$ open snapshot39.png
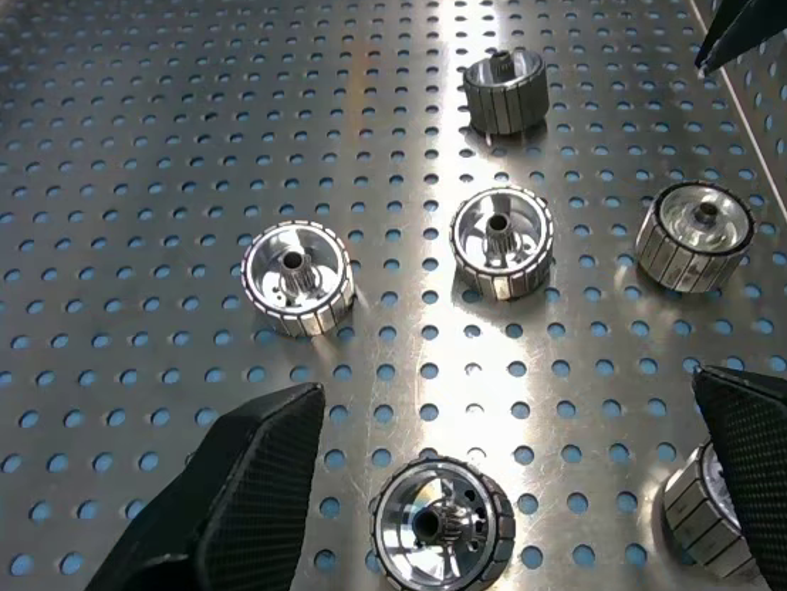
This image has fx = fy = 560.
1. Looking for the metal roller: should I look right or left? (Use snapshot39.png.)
right
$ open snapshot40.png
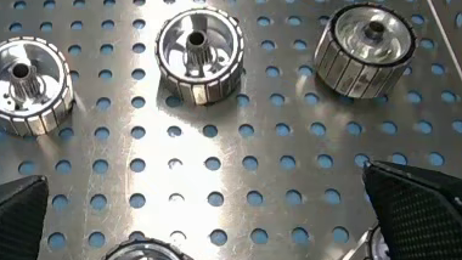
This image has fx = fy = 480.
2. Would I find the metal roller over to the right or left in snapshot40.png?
right
